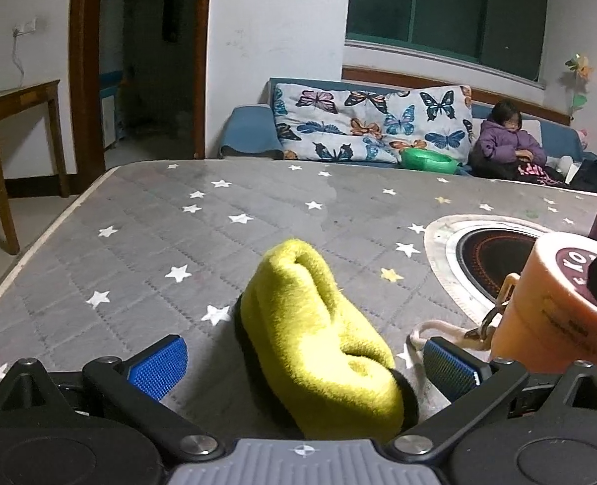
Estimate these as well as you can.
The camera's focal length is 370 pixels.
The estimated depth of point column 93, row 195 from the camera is 0.48 m.
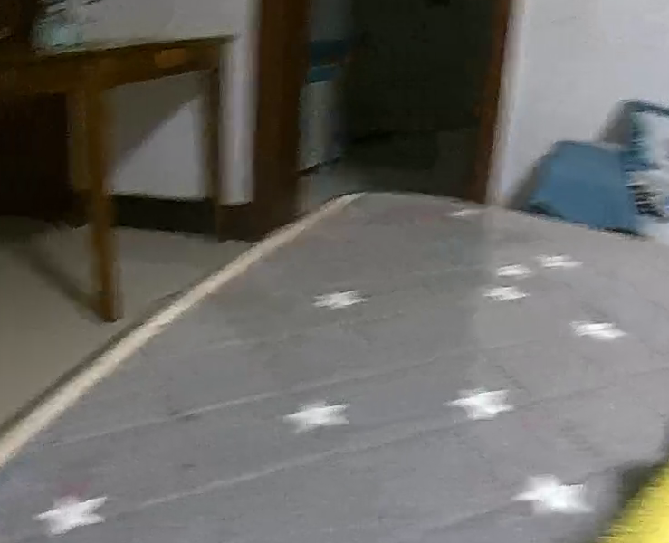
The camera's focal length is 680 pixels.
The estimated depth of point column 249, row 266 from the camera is 0.47 m.
